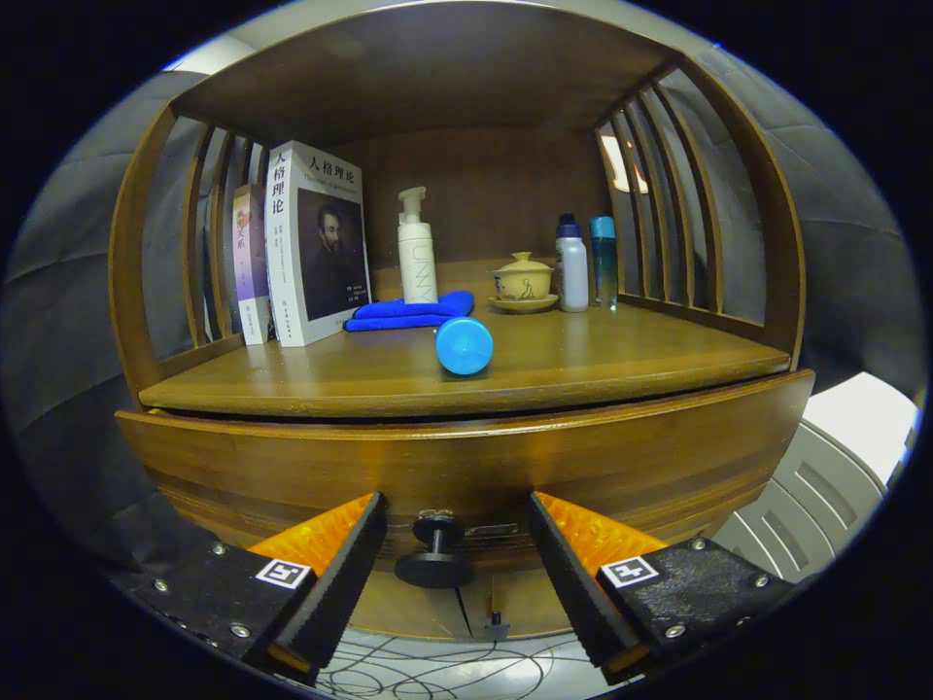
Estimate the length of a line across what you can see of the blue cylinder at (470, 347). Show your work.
Real size ≈ 3.1 cm
Edges: (434, 347), (493, 347)
Size in the image = 493 − 434 = 59 px
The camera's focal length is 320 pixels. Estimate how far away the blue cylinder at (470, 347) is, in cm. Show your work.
Distance from the camera = focal length × real size ÷ size in the image = 320 × 3.1 ÷ 59 = 16.8 cm
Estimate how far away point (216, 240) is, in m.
0.27
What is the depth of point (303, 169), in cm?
25.4
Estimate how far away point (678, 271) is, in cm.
28.2
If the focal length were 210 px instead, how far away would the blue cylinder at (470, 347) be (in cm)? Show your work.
Distance from the camera = focal length × real size ÷ size in the image = 210 × 3.1 ÷ 59 = 11.0 cm
